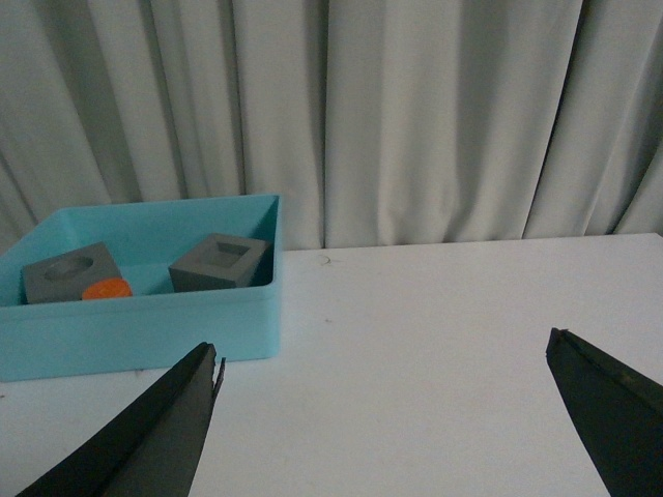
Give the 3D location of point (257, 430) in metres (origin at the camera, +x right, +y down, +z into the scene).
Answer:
(-0.070, 0.165, 0.384)

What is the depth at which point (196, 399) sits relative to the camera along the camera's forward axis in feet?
0.286

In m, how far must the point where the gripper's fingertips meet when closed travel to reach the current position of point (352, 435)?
0.313

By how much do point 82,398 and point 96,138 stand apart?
348mm

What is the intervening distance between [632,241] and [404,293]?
16.01 inches

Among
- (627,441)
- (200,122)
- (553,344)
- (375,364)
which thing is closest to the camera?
(627,441)

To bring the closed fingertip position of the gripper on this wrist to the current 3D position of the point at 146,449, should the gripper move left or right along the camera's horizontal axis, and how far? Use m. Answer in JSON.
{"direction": "left", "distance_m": 0.039}

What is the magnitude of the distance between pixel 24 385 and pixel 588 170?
2.498ft

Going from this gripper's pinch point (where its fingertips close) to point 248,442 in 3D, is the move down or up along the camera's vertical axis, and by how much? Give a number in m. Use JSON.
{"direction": "down", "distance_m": 0.149}

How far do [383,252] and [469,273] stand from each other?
0.442 feet

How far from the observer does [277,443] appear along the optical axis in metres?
0.372

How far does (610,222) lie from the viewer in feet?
2.195

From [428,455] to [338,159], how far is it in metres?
0.382

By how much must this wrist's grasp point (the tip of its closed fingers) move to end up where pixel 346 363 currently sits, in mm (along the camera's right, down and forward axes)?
(8, 99, 352)

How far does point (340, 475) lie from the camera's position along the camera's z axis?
0.345m

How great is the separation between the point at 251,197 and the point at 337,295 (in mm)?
188

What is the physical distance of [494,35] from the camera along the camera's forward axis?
499 millimetres

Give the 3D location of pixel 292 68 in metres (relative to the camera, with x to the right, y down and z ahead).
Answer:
(-0.050, -0.233, 0.517)

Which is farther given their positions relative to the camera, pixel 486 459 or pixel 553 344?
pixel 486 459

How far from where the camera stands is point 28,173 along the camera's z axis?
567mm

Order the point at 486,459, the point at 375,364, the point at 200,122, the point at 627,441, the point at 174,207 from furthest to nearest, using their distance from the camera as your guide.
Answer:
the point at 174,207
the point at 200,122
the point at 375,364
the point at 486,459
the point at 627,441

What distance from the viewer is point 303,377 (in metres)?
0.438

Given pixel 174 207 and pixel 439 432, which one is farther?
pixel 174 207

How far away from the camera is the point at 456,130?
22.76 inches

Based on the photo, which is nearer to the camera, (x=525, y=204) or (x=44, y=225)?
(x=44, y=225)

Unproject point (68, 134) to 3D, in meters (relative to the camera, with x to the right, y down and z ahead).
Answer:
(-0.350, -0.159, 0.543)

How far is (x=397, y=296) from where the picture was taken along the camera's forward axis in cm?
55.2
